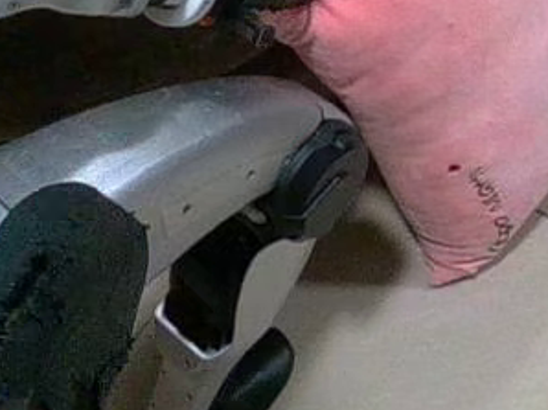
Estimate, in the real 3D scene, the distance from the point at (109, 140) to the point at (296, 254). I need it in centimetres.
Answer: 23.1 cm
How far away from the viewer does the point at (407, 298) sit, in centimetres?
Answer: 71.0 cm
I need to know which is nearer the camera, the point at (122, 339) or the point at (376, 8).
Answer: the point at (122, 339)
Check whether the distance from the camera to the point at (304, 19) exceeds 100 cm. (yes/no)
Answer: no
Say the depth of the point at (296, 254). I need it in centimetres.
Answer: 57.4 cm
